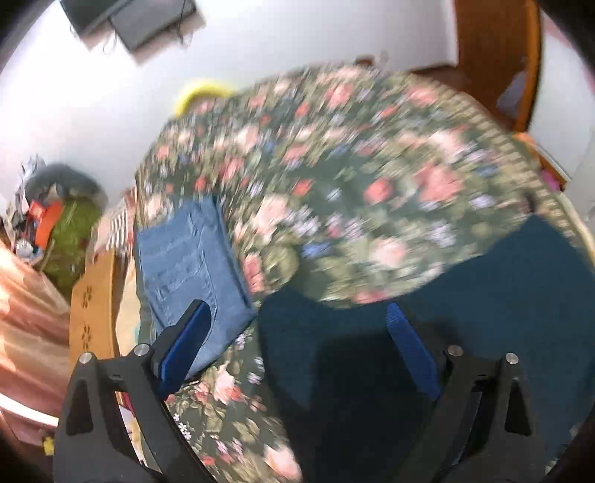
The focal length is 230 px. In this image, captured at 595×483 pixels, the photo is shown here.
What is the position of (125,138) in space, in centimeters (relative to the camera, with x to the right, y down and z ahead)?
(-100.3, -58.4, 93.7)

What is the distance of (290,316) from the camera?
0.189m

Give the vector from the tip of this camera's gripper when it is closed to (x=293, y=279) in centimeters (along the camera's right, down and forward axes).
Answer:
(-0.5, 0.1, 7.3)

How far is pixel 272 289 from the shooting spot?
0.201 metres

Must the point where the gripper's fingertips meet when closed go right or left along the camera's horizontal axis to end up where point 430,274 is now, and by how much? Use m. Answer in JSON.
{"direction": "right", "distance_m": 0.124}

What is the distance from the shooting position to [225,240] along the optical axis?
0.311 meters

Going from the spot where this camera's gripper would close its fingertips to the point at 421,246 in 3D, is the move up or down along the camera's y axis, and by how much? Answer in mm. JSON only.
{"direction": "up", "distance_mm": 28}

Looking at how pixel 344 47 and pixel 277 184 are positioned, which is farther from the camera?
pixel 344 47

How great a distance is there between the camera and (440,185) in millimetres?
219

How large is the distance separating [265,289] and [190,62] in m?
1.263

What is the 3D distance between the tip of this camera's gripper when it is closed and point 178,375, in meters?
0.080

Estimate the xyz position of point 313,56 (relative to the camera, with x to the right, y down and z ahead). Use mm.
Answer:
(85, -1105, 1046)

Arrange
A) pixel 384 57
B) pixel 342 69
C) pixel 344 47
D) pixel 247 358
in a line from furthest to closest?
pixel 384 57
pixel 344 47
pixel 342 69
pixel 247 358

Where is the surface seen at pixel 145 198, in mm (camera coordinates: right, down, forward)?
(-356, -97, 439)

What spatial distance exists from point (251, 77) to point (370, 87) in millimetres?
1022

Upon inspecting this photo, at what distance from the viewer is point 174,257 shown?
34.7 cm

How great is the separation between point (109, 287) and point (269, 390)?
0.534m

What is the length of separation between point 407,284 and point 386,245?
0.045 m

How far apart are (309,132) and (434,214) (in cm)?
25.5

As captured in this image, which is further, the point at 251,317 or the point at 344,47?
the point at 344,47

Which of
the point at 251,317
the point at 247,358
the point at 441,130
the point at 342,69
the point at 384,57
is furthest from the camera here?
the point at 384,57

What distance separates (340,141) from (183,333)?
0.287 m

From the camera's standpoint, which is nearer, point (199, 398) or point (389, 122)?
point (199, 398)

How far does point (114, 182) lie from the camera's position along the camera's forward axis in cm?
107.9

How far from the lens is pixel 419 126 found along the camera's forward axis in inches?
10.40

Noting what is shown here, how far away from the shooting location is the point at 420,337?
7.4 cm

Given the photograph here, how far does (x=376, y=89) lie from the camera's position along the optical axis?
33.4cm
